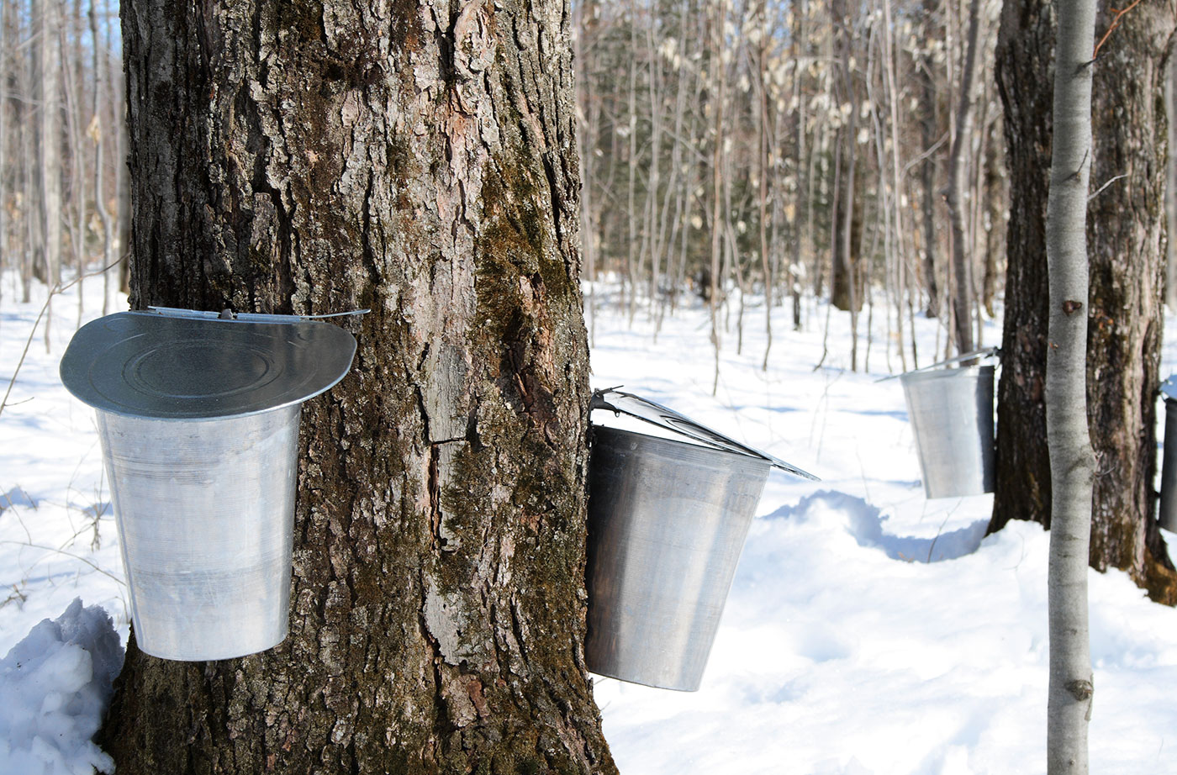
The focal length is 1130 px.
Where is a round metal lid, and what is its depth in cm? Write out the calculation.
Pixel: (202, 364)
Edge pixels: (60, 371), (350, 361)
Size in pixels = √((350 − 60)² + (371 − 361)²) = 290 px
Physical size ≈ 29.0 cm
Depth = focal length × physical size ÷ size in pixels = 1130 × 29.0 ÷ 290 = 113.0 cm
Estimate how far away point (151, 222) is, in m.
1.317
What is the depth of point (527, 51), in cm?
132.8
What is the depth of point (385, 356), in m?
1.261
